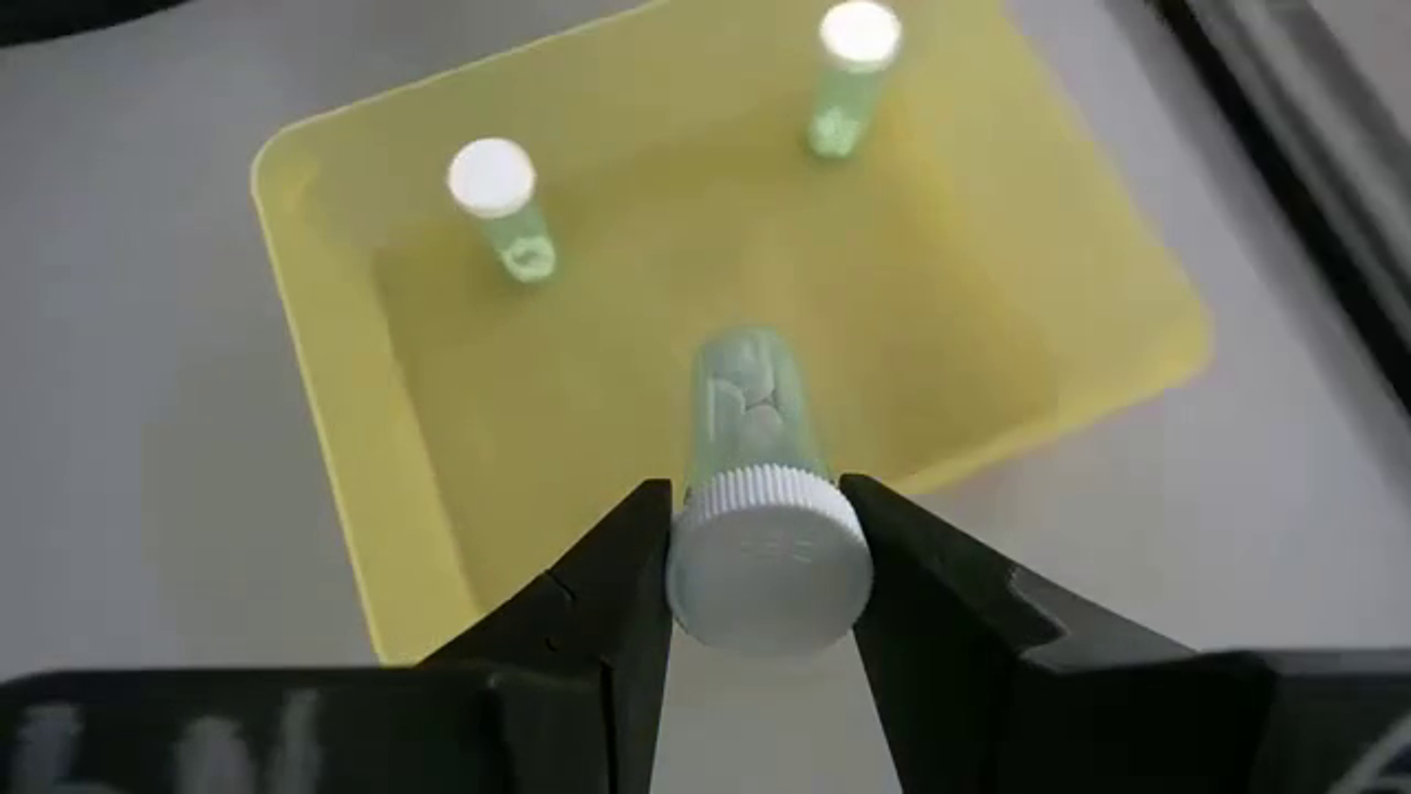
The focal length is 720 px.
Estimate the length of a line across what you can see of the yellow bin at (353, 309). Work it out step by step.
Real size ≈ 24.6 cm
Opposite edges: (310, 402), (1098, 146)
Size in pixels = sqrt((1098 - 310)^2 + (402 - 146)^2) = 829 px
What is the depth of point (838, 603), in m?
0.089
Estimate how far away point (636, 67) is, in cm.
25.0
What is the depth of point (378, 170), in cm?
24.3
